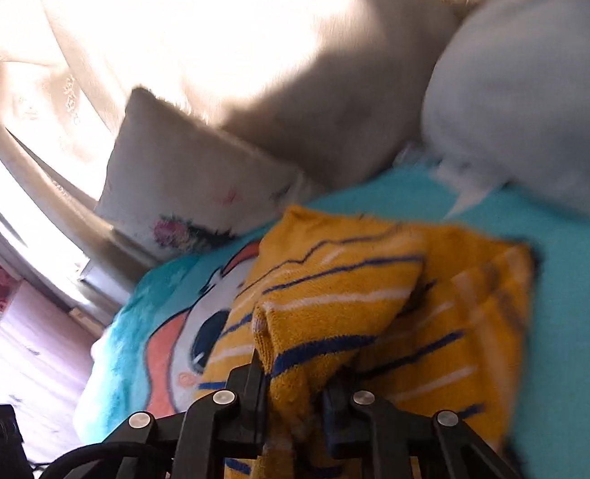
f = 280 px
Input: Quick one: depth of the surface at column 100, row 373?
A: 39 in B: 10 in C: 19 in
Output: C
Input: Quick one: depth of the surface at column 478, row 200?
A: 9 in B: 6 in
Output: A
Input: Quick one: depth of the surface at column 109, row 139?
A: 29 in B: 17 in
Output: B
Input: Quick one: depth of the surface at column 163, row 329?
A: 33 in B: 17 in C: 67 in
Output: B
Input: Quick one: depth of the surface at column 153, row 462?
A: 2 in B: 4 in
Output: A
